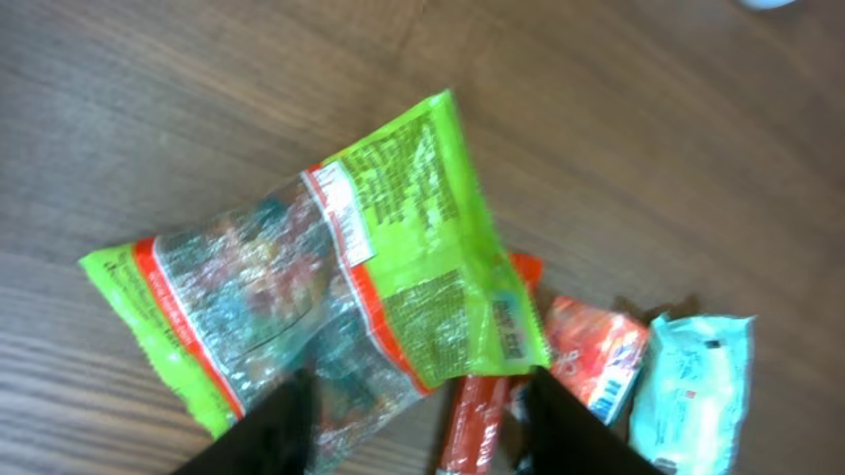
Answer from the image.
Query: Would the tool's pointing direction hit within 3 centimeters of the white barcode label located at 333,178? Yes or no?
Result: No
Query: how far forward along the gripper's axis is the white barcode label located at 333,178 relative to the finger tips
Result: The white barcode label located at 333,178: 10.0 centimeters.
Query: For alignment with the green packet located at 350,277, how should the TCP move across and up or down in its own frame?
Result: It's 3.2 centimeters to the left and 2.7 centimeters down.
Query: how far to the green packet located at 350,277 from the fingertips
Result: Looks like 10.1 centimeters.
